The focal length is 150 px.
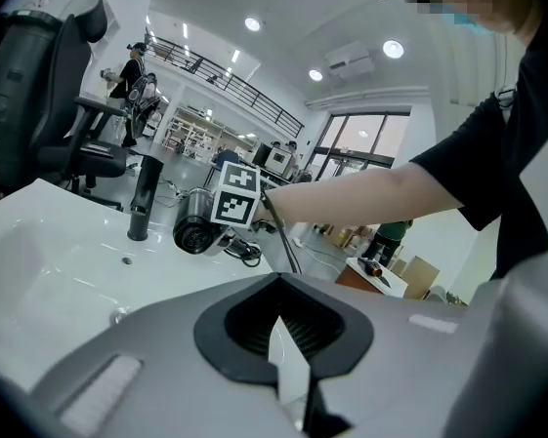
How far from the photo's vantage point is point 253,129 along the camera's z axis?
478.8 centimetres

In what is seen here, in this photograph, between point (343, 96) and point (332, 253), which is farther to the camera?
point (343, 96)

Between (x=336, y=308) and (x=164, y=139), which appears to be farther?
(x=164, y=139)

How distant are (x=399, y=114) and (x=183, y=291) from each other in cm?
563.4

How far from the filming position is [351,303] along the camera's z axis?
6.7 centimetres

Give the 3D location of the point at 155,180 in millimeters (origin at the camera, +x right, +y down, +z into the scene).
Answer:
(-233, -69, 239)

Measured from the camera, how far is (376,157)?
11.053 feet

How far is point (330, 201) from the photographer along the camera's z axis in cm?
23.3

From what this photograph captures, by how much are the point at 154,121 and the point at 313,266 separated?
562.8 cm

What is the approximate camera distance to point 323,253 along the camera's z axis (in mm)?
2304

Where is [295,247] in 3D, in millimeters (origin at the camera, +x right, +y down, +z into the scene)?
(301, 403, 2066)

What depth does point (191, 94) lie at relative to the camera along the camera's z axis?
3332 mm

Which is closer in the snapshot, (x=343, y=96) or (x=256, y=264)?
(x=256, y=264)

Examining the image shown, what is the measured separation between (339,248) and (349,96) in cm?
483.1

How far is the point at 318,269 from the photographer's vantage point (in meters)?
1.75

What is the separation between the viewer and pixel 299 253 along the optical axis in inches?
77.06

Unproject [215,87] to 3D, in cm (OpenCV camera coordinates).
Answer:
(-189.6, -410.4, 341.0)

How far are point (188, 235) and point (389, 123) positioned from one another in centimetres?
539.2

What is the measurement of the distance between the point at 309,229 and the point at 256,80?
5.36 m

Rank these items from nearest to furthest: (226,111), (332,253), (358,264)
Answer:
(358,264) < (332,253) < (226,111)

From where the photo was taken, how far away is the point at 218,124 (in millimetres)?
4238

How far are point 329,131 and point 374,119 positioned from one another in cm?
171.7

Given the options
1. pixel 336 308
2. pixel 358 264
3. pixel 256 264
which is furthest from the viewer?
pixel 358 264
